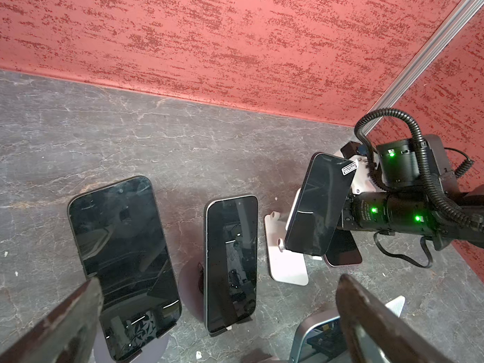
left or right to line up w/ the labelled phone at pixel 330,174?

Right.

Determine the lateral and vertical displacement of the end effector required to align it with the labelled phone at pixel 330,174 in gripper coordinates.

Right 16.0 cm / down 9.0 cm.

